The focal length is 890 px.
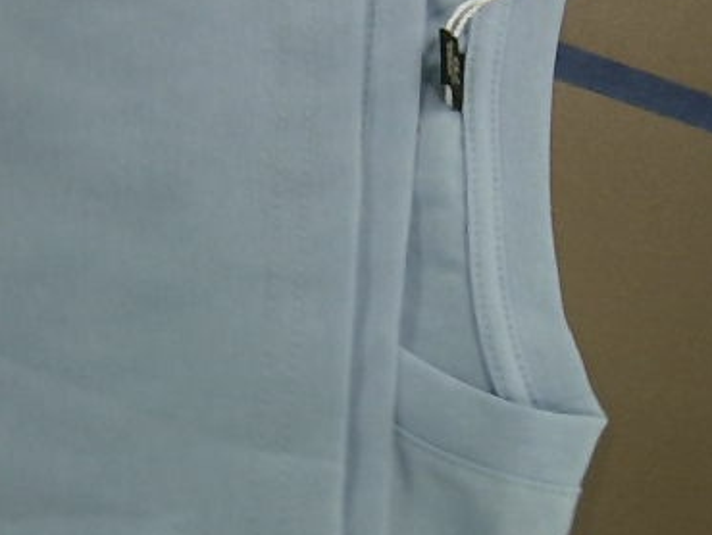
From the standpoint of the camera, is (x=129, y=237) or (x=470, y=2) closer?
(x=129, y=237)

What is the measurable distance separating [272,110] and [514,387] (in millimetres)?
89

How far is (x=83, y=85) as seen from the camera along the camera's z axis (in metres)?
0.206

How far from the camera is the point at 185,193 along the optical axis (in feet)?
0.681

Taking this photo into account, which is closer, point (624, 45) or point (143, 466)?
point (143, 466)

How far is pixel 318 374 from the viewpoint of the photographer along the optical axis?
0.208 meters

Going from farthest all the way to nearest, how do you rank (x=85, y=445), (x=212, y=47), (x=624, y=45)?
(x=624, y=45), (x=212, y=47), (x=85, y=445)

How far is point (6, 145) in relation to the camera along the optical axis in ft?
0.657

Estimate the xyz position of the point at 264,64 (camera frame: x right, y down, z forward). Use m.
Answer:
(-0.022, -0.048, 0.216)

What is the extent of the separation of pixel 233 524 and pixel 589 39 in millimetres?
153

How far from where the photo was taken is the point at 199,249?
0.206 metres

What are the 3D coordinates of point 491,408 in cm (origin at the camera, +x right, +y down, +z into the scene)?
(3.3, 3.5, 21.7)

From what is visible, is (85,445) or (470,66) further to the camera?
(470,66)

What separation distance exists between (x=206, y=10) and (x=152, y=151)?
0.036 metres

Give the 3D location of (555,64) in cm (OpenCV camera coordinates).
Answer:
(5.1, -5.2, 23.5)

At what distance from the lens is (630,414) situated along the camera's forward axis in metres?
0.226

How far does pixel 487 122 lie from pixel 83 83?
0.097m

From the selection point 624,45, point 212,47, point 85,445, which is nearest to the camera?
point 85,445

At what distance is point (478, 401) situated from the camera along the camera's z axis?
21.6 centimetres

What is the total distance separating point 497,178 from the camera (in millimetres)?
226

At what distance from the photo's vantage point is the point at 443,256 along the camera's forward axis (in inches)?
8.64

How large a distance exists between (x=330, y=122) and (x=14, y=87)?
7.2 cm

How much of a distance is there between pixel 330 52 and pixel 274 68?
0.046 feet
